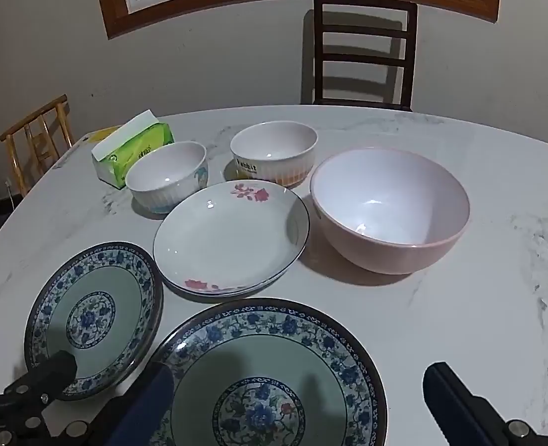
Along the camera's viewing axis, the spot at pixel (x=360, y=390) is 7.7 in out.
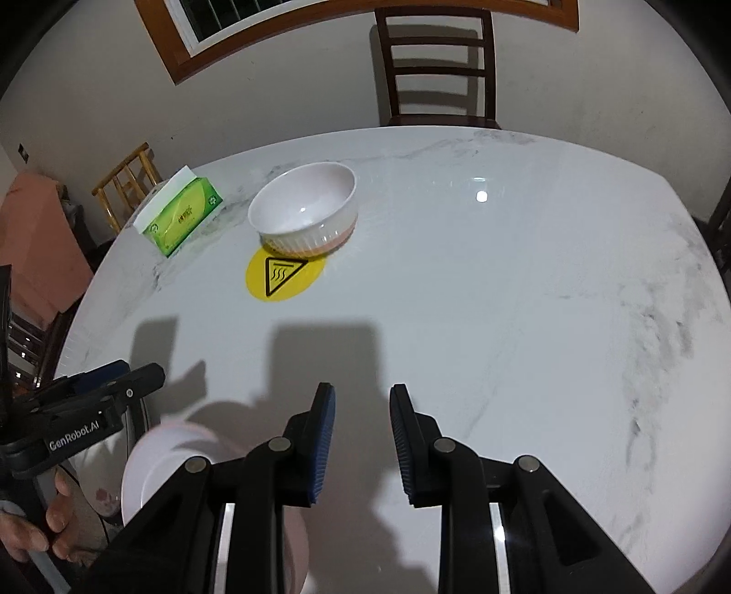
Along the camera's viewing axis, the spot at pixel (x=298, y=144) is 17.8 in out.
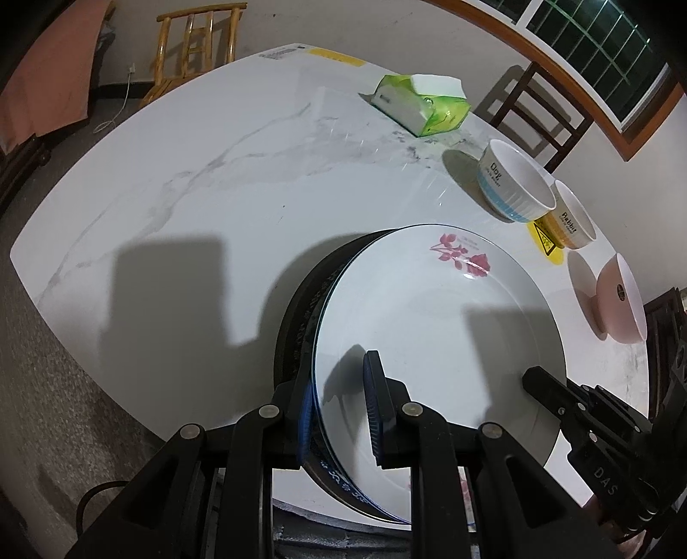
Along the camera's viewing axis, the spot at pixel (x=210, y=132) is 8.7 in out.
